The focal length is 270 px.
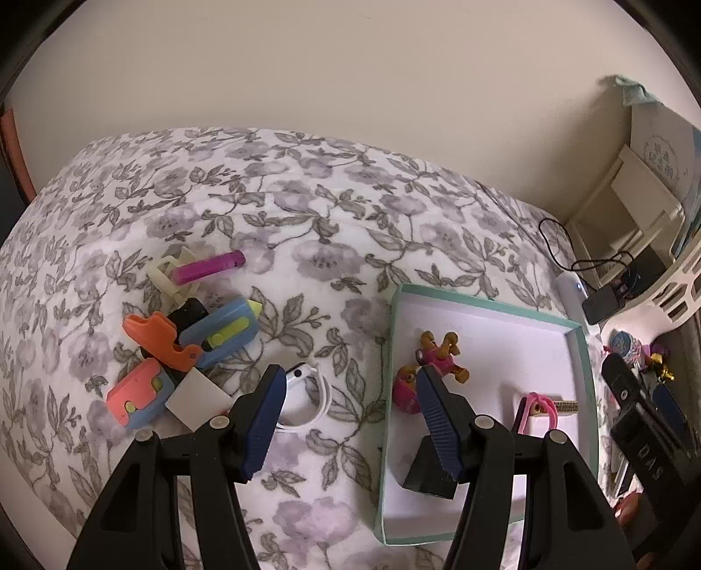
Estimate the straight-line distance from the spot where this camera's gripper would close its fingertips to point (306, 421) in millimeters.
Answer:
104

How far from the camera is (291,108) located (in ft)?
1.339

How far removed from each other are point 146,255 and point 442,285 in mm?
353

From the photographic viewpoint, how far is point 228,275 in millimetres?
259

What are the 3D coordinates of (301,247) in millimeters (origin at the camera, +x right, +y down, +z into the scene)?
(-54, -60, 292)

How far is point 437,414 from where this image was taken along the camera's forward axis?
88 mm

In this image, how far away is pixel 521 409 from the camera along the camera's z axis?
0.215 metres

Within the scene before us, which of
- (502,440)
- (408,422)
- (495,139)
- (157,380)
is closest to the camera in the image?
(502,440)

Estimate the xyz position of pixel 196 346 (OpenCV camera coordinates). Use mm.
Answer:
(-124, 36, 191)

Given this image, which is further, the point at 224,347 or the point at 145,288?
the point at 145,288

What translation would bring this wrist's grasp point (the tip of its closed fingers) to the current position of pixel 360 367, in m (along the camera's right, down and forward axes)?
(0.010, 0.025, 0.107)

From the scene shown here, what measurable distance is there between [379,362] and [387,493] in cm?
12.0

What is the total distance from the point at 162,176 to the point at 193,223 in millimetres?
165

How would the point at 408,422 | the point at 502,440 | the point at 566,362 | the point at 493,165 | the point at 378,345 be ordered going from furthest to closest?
the point at 493,165
the point at 566,362
the point at 378,345
the point at 408,422
the point at 502,440

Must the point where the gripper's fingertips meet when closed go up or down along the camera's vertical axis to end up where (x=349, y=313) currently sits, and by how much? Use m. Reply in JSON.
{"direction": "up", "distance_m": 0.023}

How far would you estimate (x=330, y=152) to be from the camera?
1.334 feet

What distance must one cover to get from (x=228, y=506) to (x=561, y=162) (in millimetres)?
701

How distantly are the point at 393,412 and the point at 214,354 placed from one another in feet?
0.524

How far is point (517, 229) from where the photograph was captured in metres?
0.402

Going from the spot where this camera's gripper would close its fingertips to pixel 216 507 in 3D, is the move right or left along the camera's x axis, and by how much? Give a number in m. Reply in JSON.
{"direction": "left", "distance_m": 0.031}

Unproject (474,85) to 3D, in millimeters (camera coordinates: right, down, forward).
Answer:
(224, -385, 325)

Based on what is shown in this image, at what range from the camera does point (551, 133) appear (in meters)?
0.349

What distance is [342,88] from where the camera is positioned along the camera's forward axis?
0.371 m

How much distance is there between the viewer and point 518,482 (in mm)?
192

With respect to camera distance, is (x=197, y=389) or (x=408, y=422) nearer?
(x=197, y=389)

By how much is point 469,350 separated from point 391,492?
16.2 centimetres

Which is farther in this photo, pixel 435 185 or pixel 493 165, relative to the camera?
pixel 493 165
